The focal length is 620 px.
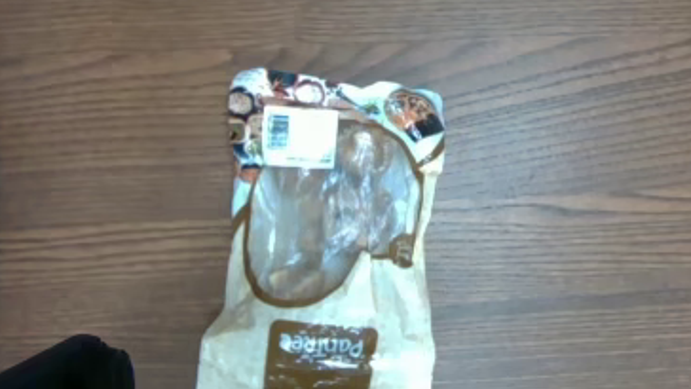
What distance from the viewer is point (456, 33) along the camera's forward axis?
449 mm

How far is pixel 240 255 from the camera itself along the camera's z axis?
1.441 ft

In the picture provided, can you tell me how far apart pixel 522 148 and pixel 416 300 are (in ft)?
0.440

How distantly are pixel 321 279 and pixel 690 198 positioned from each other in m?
0.276

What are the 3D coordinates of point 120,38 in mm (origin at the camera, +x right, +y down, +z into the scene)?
(-160, -113, 459)

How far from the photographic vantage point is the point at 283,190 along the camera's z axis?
42.3 centimetres

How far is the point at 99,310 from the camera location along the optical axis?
1.460 feet

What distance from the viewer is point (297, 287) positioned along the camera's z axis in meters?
0.420

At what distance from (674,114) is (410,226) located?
218mm

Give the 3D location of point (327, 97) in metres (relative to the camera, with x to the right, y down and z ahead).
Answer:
(-0.011, -0.066, 0.422)

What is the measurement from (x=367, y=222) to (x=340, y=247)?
0.081 ft

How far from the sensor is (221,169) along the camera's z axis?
0.448 meters

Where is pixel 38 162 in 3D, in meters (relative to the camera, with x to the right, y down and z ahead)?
(-0.211, -0.023, 0.454)

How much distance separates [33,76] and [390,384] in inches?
12.98

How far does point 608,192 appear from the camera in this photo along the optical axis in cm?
43.5

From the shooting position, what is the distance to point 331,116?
16.45 inches

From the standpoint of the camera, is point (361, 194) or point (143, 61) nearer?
point (361, 194)

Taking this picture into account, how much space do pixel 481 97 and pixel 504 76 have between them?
0.078 feet

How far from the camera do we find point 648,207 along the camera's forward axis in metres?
0.433

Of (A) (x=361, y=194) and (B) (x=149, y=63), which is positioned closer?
(A) (x=361, y=194)

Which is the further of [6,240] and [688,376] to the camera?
[6,240]
